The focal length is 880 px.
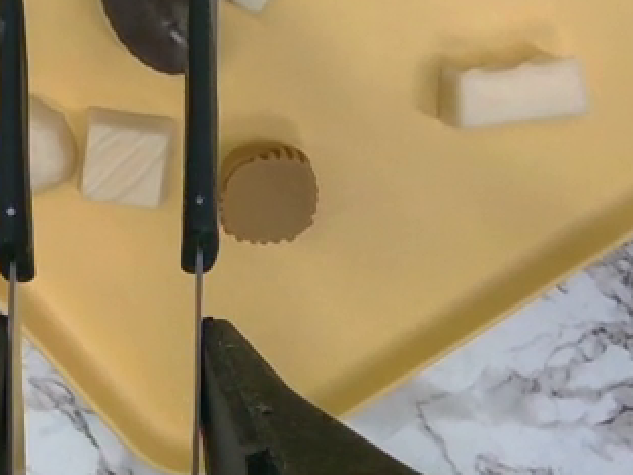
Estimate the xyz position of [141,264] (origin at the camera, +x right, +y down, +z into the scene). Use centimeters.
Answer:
(-5.6, 0.9, 27.5)

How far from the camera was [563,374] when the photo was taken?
1.044 feet

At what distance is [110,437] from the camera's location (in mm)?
299

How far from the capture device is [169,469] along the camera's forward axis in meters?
0.297

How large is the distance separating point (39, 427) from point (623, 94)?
0.213m

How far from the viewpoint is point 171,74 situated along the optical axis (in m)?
0.239

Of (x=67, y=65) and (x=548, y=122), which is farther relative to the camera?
(x=548, y=122)

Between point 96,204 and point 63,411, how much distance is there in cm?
7.7

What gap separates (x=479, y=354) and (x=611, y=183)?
68 millimetres

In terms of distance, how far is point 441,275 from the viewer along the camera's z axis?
293 mm

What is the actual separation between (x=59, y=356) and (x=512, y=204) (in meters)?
0.149

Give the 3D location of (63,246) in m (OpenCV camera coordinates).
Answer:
(-0.079, 0.003, 0.269)

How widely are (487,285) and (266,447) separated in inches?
8.47

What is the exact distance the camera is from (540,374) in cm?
31.7

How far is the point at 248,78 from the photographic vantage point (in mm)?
260

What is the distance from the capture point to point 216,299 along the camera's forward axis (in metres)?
0.284

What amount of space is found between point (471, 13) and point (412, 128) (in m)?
0.037

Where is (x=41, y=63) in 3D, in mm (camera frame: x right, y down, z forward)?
(-80, -51, 248)

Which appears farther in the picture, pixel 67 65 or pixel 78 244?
pixel 78 244

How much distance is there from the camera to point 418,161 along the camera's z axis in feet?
0.913

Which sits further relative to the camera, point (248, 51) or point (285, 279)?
point (285, 279)
